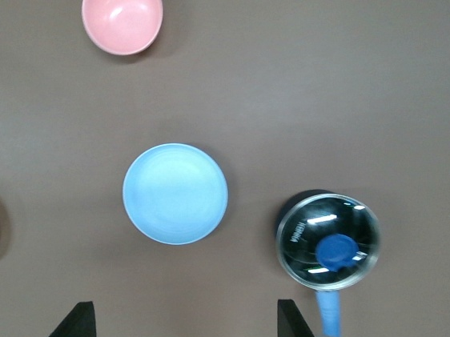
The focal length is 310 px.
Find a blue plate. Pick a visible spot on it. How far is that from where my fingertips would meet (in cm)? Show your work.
Where the fingertips would meet: at (186, 306), depth ≈ 16.4 cm
Blue plate: at (175, 190), depth ≈ 60.8 cm
Ahead = object depth − fingertip depth = 60.8 − 16.4 = 44.4 cm
Right of the fingertips ≈ -5.0 cm
Down from the fingertips ≈ -6.6 cm
Distance = √(ahead² + right² + down²) = √(44.4² + (-5.0)² + (-6.6)²) = 45.2 cm
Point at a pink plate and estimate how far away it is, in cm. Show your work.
Pixel: (122, 27)
Edge pixels: (85, 27), (159, 27)
Size in pixels = 159 − 85 = 74 px
Real size ≈ 12.8 cm
Depth = focal length × real size / size in pixels = 310 × 12.8 / 74 = 53.6 cm
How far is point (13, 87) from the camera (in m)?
0.601
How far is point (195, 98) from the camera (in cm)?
57.7
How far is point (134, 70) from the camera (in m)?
0.576
